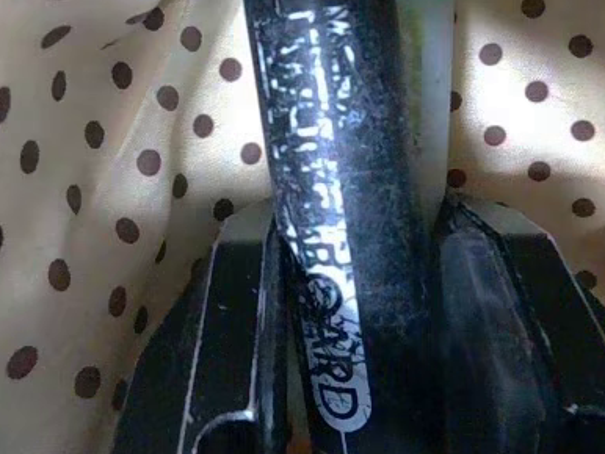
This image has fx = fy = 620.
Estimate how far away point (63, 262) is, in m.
0.09
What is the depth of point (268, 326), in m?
0.07
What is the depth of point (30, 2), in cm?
6.9
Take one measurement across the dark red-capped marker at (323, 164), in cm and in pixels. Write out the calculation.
Real size ≈ 1.9 cm
Edge pixels: (271, 171), (409, 154)
Size in pixels = √((409 − 271)² + (171 − 154)²) = 139 px
